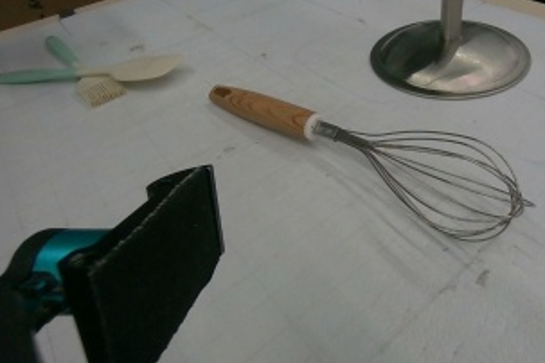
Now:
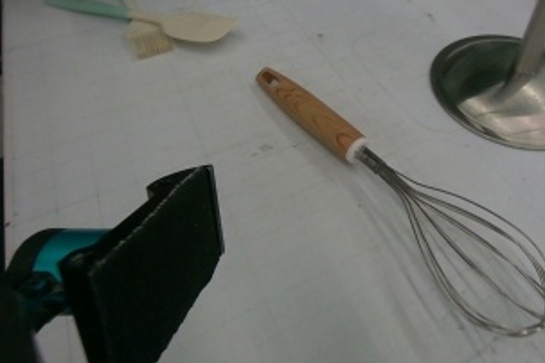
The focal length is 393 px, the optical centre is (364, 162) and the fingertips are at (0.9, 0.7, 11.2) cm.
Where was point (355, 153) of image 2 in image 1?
[312, 128]
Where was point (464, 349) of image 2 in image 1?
[453, 266]
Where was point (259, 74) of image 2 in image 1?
[212, 92]
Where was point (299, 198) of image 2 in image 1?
[268, 181]
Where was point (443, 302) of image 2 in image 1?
[423, 233]
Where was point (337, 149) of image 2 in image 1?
[295, 130]
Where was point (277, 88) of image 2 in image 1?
[231, 97]
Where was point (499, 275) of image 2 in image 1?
[469, 199]
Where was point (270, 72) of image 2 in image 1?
[222, 87]
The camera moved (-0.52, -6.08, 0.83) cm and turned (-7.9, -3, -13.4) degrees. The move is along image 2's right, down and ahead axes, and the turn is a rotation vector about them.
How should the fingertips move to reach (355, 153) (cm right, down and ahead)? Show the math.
Match in image 1: (312, 128)
Lens distortion: small
Without the rotation = (312, 128) rotated by (7.9, 3, 13.4) degrees = (348, 64)
Shift in y = 64 − 153 = -89 px
Pixels from centre = 64 − 162 = -98 px
Depth = (focal length × move down − pixels from centre × move ahead) ÷ shift = (393 × (-6.08) − (-98) × 0.83) ÷ (-89) = (-2389.44 − (-81.34)) ÷ (-89) = -2308.1 ÷ (-89) = 25.9 cm
Right of the camera = (x − centre x) × depth ÷ focal length = (355 − 364) × 25.9 ÷ 393 = -0.6 cm
Down from the camera = (y − centre y) × depth ÷ focal length = (153 − 162) × 25.9 ÷ 393 = -0.6 cm
Offset = (right, down, depth) − fingertips = (-0.6, -0.6, 25.9) − (0.9, 0.7, 11.2) = (-1.5, -1.3, 14.7) cm
If I closed now, would that point be between the fingertips? no
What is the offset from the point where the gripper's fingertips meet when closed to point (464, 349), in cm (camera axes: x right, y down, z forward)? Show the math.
Match in image 1: (453, 266)
Lens distortion: small
Without the rotation = (453, 266) rotated by (7.9, 3, 13.4) degrees = (452, 231)
Shift in y = 231 − 349 = -118 px
Pixels from centre = 231 − 162 = 69 px
Depth = (focal length × move down − pixels from centre × move ahead) ÷ shift = (393 × (-6.08) − 69 × 0.83) ÷ (-118) = (-2389.44 − 57.27) ÷ (-118) = -2446.71 ÷ (-118) = 20.7 cm
Right of the camera = (x − centre x) × depth ÷ focal length = (464 − 364) × 20.7 ÷ 393 = 5.3 cm
Down from the camera = (y − centre y) × depth ÷ focal length = (349 − 162) × 20.7 ÷ 393 = 9.8 cm
Offset = (right, down, depth) − fingertips = (5.3, 9.8, 20.7) − (0.9, 0.7, 11.2) = (4.4, 9.1, 9.5) cm
If I closed now, would that point be between the fingertips? no
